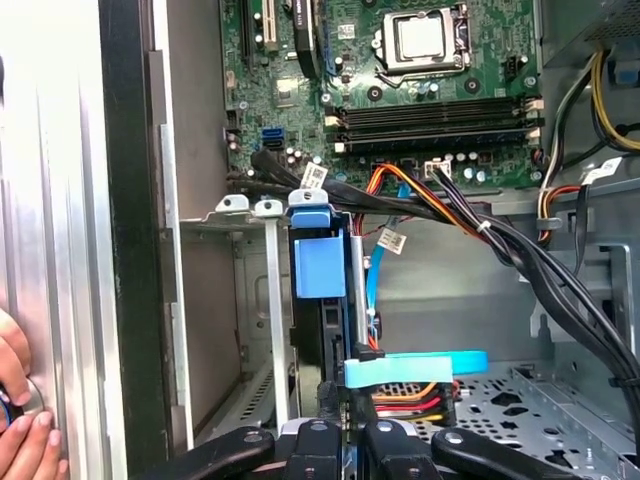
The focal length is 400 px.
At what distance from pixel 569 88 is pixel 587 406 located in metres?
0.23

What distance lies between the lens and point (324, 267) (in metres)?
0.17

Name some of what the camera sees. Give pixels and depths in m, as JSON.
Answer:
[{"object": "disk", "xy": [322, 299], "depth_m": 0.179}]

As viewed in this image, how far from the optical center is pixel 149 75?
166mm

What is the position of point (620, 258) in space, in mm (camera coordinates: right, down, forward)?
(219, 10, 285)

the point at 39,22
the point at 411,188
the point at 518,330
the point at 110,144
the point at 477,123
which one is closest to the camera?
the point at 110,144

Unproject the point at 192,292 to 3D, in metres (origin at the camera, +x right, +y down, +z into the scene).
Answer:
(-0.076, 0.029, 0.236)

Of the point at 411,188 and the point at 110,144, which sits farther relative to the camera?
the point at 411,188

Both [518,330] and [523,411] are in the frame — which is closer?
[523,411]

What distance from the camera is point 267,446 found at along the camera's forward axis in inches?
4.06

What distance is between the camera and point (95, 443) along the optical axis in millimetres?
352

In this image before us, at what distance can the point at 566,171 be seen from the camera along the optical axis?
0.30 m

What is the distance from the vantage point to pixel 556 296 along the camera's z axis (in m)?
0.21

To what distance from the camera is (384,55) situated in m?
0.31

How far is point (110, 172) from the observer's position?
16.3 centimetres

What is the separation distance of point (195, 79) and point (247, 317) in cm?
18.6

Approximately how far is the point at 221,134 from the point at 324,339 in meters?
0.20

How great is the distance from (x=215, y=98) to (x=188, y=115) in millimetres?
70
